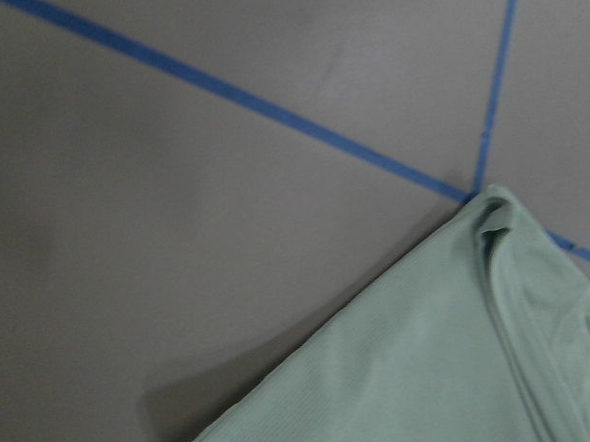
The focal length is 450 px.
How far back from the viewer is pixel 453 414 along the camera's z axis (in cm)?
30.5

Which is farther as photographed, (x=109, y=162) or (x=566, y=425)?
(x=566, y=425)

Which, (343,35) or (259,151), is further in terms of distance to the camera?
(343,35)

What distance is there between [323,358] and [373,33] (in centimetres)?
20.7

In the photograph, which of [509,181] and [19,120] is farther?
[509,181]

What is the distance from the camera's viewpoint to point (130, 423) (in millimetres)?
229

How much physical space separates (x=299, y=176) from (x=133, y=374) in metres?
0.141

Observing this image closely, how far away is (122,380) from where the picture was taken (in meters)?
0.228

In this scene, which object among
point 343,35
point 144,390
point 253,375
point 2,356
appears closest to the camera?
point 2,356

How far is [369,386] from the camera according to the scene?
0.893 ft

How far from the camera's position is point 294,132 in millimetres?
265

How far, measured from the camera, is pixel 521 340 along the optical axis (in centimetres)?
33.2

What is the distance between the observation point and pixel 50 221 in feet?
0.705

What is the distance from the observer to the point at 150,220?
233mm

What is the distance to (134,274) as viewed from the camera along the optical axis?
230 mm

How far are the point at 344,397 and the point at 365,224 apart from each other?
10.6cm

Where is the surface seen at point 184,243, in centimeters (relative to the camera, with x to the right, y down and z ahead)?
(-5.9, 1.2, 24.0)

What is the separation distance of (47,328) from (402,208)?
0.216m

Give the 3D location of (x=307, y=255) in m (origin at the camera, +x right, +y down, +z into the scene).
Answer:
(0.008, 0.021, 0.269)

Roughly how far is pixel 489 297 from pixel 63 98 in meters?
0.298

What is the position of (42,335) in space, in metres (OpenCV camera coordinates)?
(-0.121, 0.055, 0.214)

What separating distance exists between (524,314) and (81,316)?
0.990 ft

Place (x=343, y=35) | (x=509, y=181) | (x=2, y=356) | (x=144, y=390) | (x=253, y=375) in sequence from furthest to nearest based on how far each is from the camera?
(x=509, y=181)
(x=343, y=35)
(x=253, y=375)
(x=144, y=390)
(x=2, y=356)
